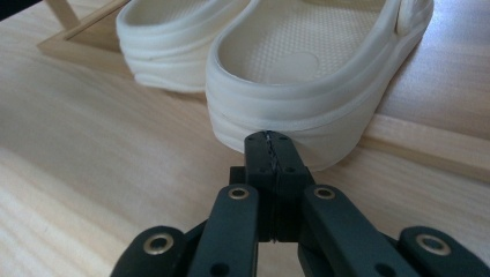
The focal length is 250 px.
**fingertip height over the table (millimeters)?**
36 millimeters

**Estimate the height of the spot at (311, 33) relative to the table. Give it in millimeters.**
19 millimeters

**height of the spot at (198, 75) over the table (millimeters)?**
30 millimeters

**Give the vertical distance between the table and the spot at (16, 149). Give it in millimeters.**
0 millimeters

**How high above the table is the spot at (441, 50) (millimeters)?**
0 millimeters

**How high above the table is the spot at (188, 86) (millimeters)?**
23 millimeters

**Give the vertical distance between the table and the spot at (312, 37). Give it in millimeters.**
18 millimeters

